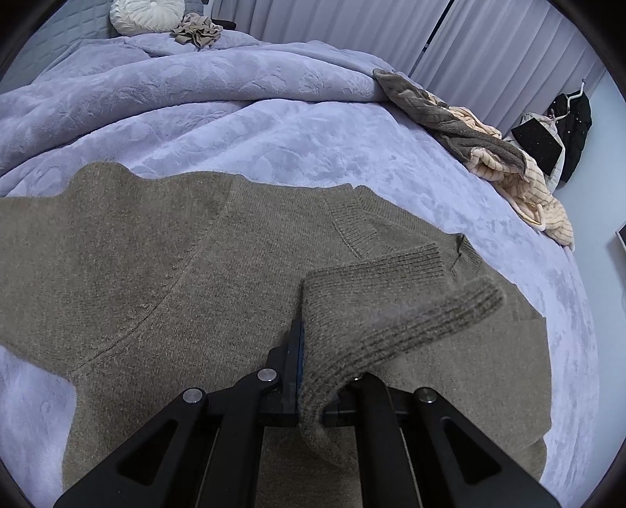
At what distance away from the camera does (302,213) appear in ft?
0.588

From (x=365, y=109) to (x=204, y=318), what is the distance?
1.458 ft

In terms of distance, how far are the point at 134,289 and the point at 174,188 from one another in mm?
84

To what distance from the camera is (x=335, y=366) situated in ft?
0.250

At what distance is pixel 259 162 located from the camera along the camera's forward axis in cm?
20.2

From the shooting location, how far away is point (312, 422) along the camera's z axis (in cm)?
6.9

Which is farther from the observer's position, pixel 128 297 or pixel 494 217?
pixel 494 217

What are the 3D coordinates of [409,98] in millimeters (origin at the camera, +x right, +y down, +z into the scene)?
(210, -343, 368)

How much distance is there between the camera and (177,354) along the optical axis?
4.10 inches

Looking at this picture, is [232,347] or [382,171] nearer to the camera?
[232,347]

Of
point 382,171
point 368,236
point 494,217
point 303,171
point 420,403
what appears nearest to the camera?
point 420,403

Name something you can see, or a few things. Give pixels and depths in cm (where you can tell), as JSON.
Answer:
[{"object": "taupe knit sweater", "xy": [164, 273], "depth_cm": 12.2}, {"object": "crumpled beige garment", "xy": [197, 33]}, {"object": "lavender bedspread", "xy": [250, 132], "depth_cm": 22.8}, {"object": "round white cushion", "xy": [144, 14]}, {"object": "hanging black garment", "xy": [575, 121]}]

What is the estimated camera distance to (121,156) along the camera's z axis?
0.168 m

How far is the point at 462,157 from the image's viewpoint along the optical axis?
1.170 ft

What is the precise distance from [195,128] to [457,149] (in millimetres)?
452

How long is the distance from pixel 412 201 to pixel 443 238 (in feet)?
0.165

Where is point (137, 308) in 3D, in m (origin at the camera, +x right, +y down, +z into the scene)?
(-0.091, 0.022, 0.106)

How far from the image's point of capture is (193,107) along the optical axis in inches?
8.81
